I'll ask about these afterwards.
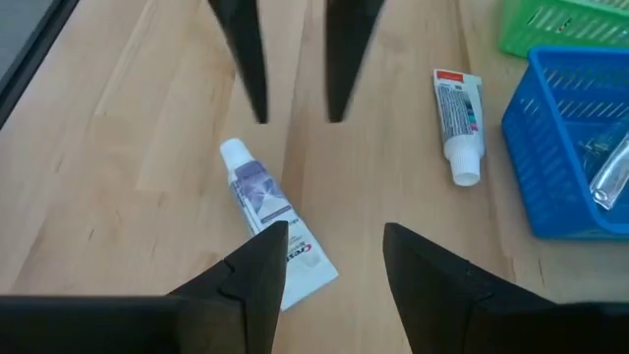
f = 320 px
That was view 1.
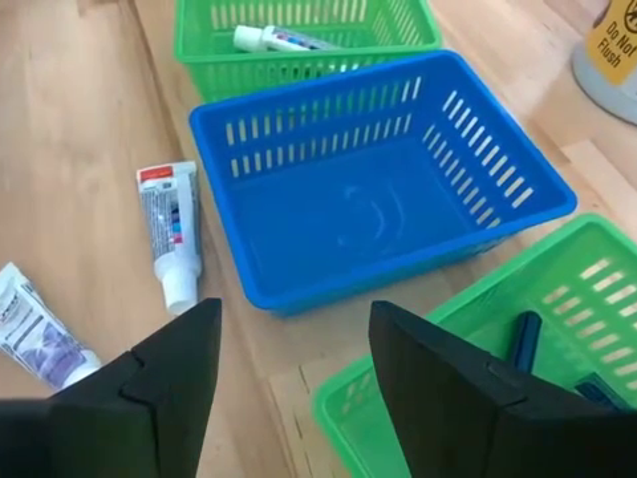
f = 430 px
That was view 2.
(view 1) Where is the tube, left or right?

Right.

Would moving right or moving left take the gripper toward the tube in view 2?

Left.

